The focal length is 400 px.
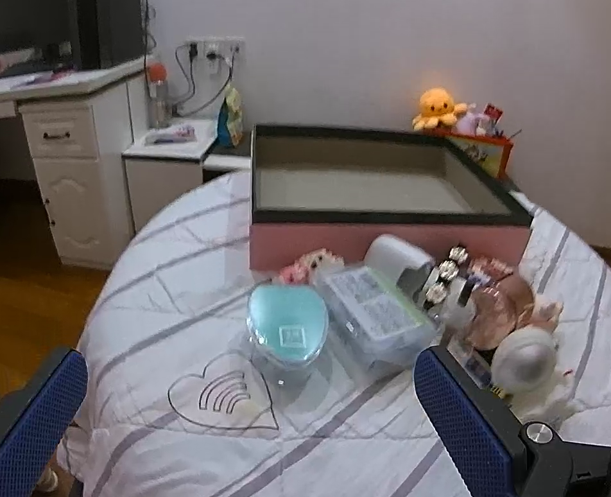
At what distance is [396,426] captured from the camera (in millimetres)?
224

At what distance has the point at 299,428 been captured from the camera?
218 millimetres

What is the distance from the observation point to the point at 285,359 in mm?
228

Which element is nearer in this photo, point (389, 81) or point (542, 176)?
point (389, 81)

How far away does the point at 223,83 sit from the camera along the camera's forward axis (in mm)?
1464

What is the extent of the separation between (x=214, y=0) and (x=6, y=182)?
1.59m

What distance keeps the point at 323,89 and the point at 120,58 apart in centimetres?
78.8

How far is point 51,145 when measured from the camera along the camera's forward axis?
108.1cm

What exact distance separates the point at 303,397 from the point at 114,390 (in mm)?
123

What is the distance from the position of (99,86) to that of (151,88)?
36.0cm

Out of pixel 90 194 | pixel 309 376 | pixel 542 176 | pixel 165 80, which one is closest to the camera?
pixel 309 376

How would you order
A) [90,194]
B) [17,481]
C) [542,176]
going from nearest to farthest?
1. [17,481]
2. [90,194]
3. [542,176]

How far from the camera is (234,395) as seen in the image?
0.23 m

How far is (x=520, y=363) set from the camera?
219mm

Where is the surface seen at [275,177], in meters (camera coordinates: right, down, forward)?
(-0.037, -0.090, 0.497)

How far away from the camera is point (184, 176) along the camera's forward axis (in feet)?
4.26

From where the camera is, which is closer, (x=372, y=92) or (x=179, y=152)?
(x=179, y=152)

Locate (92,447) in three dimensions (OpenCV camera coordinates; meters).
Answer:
(-0.137, 0.136, 0.212)

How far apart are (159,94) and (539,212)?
1.38 m

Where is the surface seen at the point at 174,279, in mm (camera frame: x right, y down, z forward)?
(-109, 27, 317)

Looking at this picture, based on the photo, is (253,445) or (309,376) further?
(309,376)

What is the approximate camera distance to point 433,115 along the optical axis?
4.360 ft

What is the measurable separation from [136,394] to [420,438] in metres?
0.18
